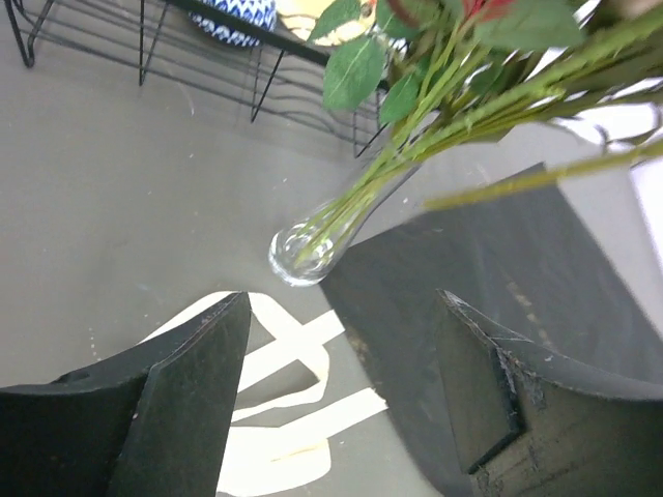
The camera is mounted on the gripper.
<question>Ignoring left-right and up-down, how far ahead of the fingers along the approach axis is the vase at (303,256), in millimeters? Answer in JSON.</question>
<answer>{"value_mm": 170}</answer>
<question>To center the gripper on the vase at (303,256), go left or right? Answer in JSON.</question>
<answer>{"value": "left"}</answer>
